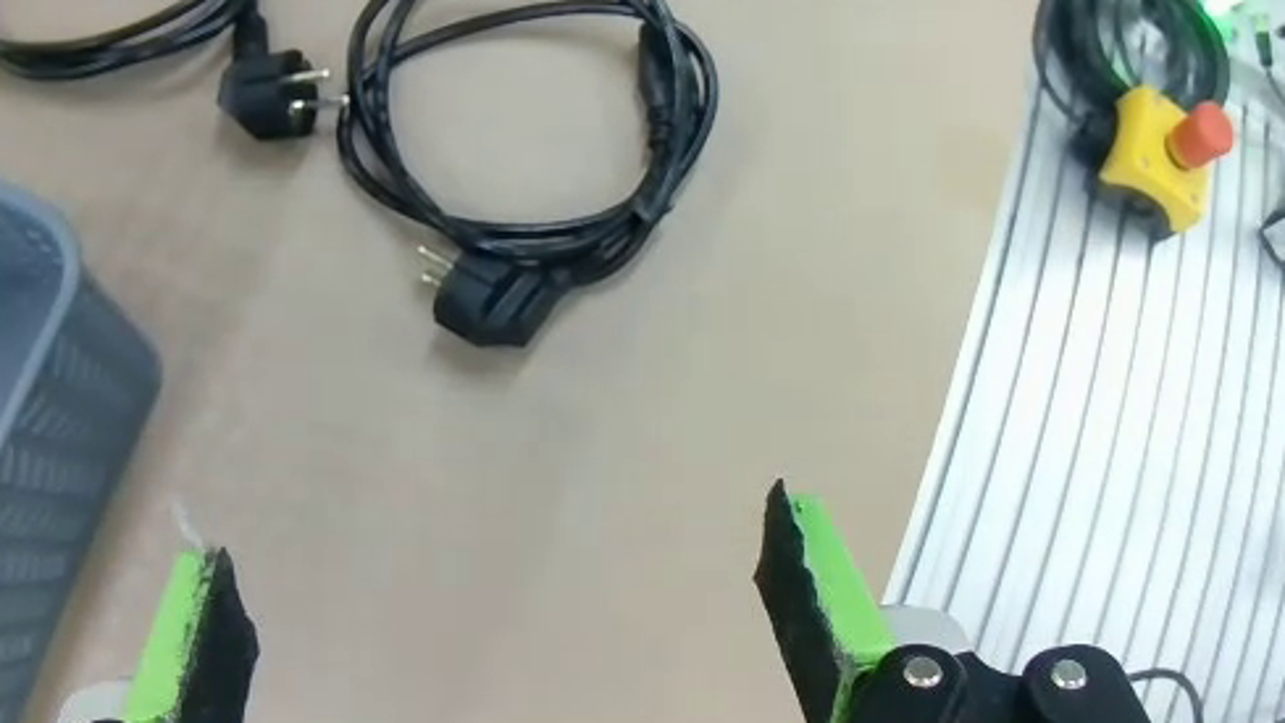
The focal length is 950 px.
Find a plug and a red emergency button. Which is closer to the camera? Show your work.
Plug: pixel (492, 301), depth ≈ 35.8 cm
Red emergency button: pixel (1204, 138), depth ≈ 49.9 cm
Comparison: 35.8 < 49.9
Closer to the camera: plug
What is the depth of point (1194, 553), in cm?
52.5
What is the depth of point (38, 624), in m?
0.319
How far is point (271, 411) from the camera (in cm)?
36.9
